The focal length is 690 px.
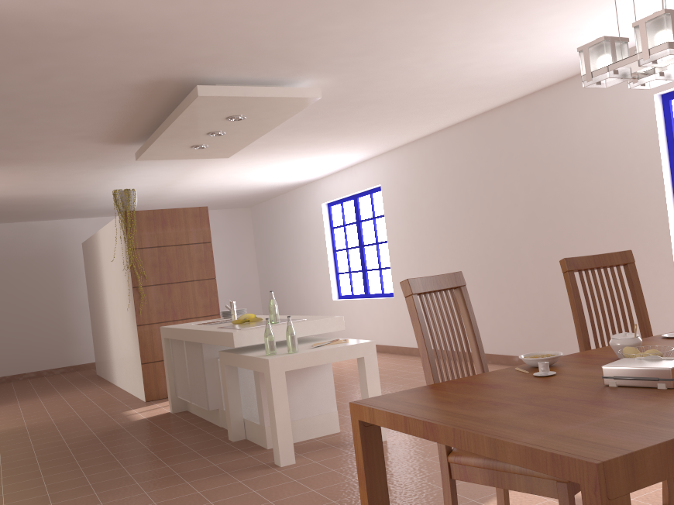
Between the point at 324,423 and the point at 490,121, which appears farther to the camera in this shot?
the point at 490,121

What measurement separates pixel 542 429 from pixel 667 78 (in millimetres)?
1281

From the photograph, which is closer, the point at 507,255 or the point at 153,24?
the point at 153,24

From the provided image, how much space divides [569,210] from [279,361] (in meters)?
3.12

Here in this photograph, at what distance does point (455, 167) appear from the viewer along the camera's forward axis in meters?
7.25

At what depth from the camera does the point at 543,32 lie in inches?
176

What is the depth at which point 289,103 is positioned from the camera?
4972 mm

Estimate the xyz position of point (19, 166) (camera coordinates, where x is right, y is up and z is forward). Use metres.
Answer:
(-3.09, 0.84, 6.73)

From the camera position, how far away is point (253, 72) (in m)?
4.60

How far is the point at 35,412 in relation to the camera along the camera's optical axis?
7323 millimetres

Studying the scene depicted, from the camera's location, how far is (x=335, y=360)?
168 inches

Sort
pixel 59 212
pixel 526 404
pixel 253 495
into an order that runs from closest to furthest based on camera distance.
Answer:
pixel 526 404
pixel 253 495
pixel 59 212

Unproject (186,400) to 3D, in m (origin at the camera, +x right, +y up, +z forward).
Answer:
(-1.31, -1.28, 5.96)

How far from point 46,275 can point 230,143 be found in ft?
21.0

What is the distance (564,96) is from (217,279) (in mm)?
7965

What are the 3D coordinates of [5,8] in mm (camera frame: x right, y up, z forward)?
(-1529, 1125, 3207)

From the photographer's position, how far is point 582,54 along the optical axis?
207 centimetres

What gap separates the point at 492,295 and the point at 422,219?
139cm

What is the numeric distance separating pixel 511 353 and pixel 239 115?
353cm

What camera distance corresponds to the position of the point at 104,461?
473cm

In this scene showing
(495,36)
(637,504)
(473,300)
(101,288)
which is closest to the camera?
(637,504)

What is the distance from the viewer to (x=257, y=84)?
16.1 ft

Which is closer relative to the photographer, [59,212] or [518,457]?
[518,457]
